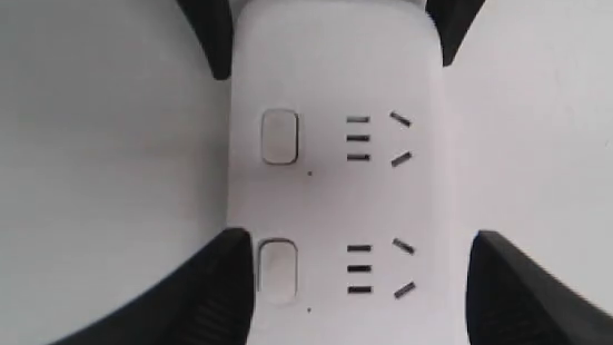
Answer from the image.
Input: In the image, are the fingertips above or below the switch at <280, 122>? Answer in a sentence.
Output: The fingertips appear below the switch at <280, 122> in the image.
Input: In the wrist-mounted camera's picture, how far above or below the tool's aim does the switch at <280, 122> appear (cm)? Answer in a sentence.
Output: Offset is 2 centimetres up.
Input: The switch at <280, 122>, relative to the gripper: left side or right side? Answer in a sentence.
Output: For the switch at <280, 122>, it's left.
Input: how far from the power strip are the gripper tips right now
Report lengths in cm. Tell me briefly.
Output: About 5 centimetres.
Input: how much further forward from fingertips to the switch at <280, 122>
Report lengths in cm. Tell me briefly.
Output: 6 centimetres or so.
